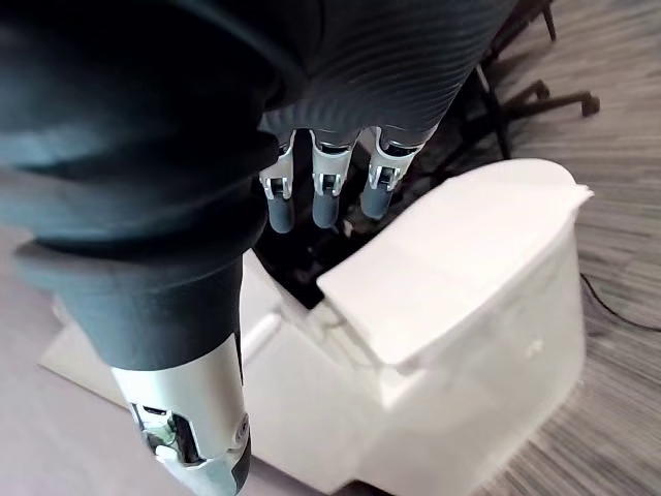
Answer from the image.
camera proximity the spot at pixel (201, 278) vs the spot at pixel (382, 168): The spot at pixel (201, 278).
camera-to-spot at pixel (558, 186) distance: 44 cm.
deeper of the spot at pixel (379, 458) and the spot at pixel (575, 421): The spot at pixel (575, 421).
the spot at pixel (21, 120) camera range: 4 cm.
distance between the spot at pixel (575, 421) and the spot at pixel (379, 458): 40 cm.
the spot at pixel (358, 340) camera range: 49 cm.
